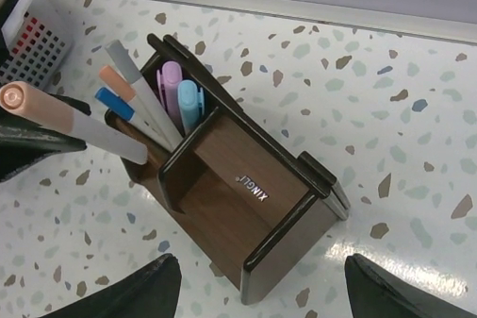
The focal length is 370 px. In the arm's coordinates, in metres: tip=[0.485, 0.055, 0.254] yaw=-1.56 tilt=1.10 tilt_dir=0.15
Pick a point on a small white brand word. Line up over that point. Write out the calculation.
Small white brand word: at (243, 180)
Going straight down, the gripper lands at: (323, 280)
Error right in the image ~ -0.042 m
Error up in the image ~ 0.068 m
Image right, in the arm's axes = (cos(yaw), sin(yaw)) = (cos(-1.56), sin(-1.56)) = (0.011, -1.000)
Image up, in the arm's axes = (-sin(yaw), cos(yaw)) = (1.000, 0.011)
Move = error right * image right + error up * image up = -0.042 * (0.011, -1.000) + 0.068 * (1.000, 0.011) = (0.068, 0.043) m
Goal = tip + move = (0.485, 0.055) + (0.068, 0.043) = (0.553, 0.098) m
Distance to move = sqrt(0.068**2 + 0.043**2) = 0.080 m
Lined up before the move (within 0.02 m)? 0.080 >= 0.02, so no
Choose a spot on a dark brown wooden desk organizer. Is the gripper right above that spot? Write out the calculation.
Dark brown wooden desk organizer: at (207, 191)
Going straight down, the gripper lands at: (323, 280)
Error right in the image ~ -0.089 m
Error up in the image ~ 0.075 m
Image right, in the arm's axes = (cos(yaw), sin(yaw)) = (cos(-1.56), sin(-1.56)) = (0.011, -1.000)
Image up, in the arm's axes = (-sin(yaw), cos(yaw)) = (1.000, 0.011)
Move = error right * image right + error up * image up = -0.089 * (0.011, -1.000) + 0.075 * (1.000, 0.011) = (0.074, 0.090) m
Goal = tip + move = (0.485, 0.055) + (0.074, 0.090) = (0.559, 0.145) m
Distance to move = sqrt(0.074**2 + 0.090**2) = 0.117 m
Lined up (within 0.02 m)? 0.117 >= 0.02, so no
